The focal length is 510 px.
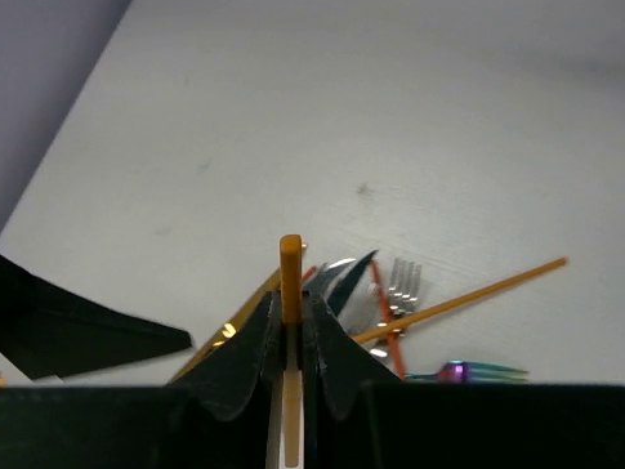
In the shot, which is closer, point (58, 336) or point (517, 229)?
point (58, 336)

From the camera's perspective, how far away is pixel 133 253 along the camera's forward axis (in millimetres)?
560

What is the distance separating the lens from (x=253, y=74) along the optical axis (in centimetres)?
57.8

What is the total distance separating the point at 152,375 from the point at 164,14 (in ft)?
1.590

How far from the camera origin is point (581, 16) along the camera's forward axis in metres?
0.440

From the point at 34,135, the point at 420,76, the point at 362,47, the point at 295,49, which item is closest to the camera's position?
the point at 420,76

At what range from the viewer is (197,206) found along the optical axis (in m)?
0.544

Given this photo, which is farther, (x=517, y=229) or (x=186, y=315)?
(x=186, y=315)

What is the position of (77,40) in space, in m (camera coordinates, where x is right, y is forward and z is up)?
(-0.340, 0.716, 0.281)

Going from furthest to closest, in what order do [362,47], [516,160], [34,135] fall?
1. [34,135]
2. [362,47]
3. [516,160]

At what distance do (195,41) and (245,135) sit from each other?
0.183 meters

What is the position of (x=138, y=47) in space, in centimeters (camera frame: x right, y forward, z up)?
(-24.0, 68.6, 25.8)

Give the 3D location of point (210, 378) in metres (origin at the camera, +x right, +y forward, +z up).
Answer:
(-0.017, 0.083, -0.024)

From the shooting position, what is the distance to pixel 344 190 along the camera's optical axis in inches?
18.82

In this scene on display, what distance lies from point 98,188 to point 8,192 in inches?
7.40

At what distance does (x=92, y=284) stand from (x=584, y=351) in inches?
19.30

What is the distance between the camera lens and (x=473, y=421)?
0.032 metres

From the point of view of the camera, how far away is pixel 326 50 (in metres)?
0.544

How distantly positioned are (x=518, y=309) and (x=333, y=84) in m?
0.287

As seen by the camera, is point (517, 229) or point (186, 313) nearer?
point (517, 229)

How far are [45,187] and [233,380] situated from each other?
2.253 feet

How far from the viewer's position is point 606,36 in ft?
1.395

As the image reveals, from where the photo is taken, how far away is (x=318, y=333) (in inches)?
4.26
